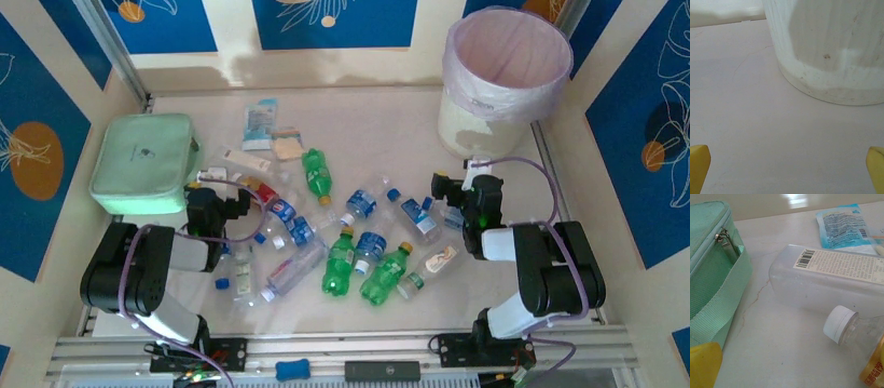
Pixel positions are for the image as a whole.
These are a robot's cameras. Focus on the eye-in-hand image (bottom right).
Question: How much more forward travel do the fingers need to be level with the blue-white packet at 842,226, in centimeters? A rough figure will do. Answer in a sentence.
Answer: The remaining forward travel before the fingers are even with the blue-white packet at 842,226 is 23 centimeters.

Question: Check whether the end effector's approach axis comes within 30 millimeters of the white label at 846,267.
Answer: No.

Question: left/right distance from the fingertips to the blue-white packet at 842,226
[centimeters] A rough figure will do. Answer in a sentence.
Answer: Measured left/right from the fingertips, the blue-white packet at 842,226 sits 7 centimeters right.

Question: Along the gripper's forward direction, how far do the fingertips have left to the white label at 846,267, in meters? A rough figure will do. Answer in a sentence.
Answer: To be level with the white label at 846,267, the gripper must still advance 0.07 meters.

